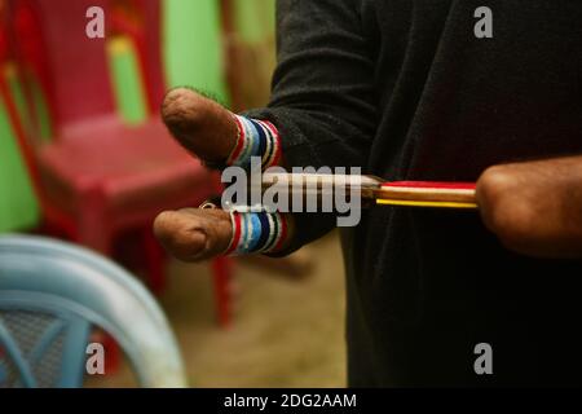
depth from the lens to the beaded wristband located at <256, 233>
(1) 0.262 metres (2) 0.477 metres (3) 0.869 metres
3
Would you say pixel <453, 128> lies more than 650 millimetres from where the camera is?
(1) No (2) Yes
2
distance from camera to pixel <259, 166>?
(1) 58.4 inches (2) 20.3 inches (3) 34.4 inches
3
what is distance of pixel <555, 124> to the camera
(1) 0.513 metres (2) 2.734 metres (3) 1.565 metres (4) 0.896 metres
4
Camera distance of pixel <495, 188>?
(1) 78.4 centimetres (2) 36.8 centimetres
1
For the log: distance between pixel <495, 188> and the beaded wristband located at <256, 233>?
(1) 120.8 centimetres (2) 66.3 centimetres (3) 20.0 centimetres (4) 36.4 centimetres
3
